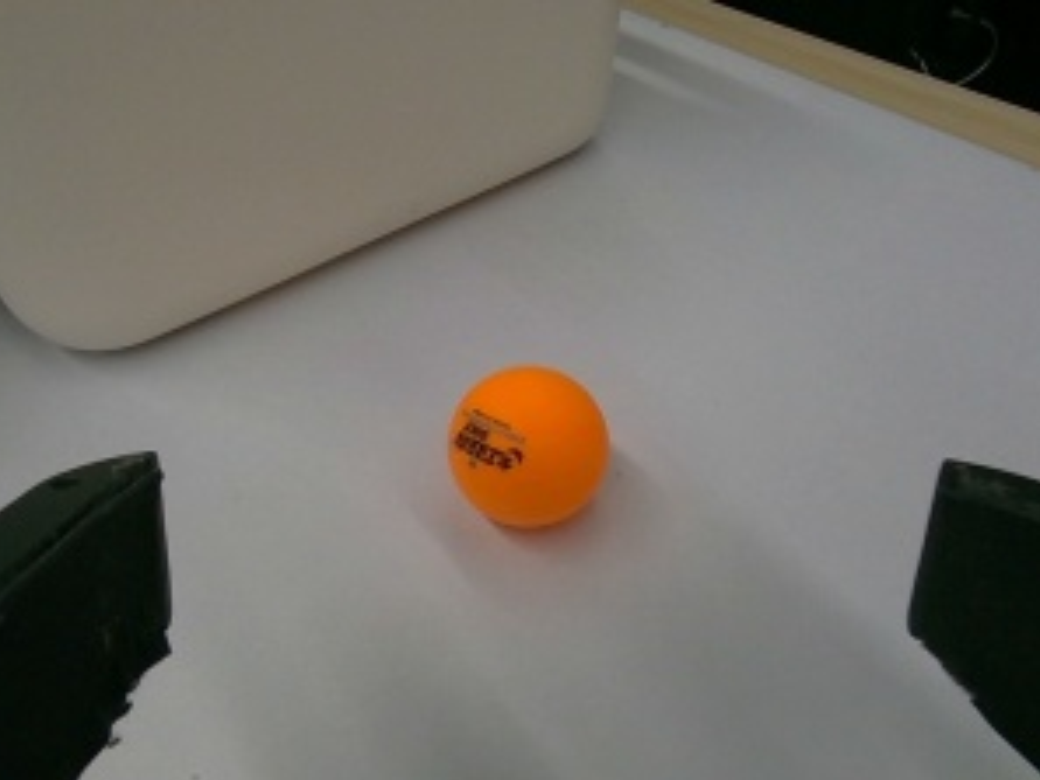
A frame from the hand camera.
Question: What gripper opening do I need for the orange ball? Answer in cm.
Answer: roughly 3.8 centimeters

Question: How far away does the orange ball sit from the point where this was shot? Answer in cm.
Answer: roughly 17.4 centimeters

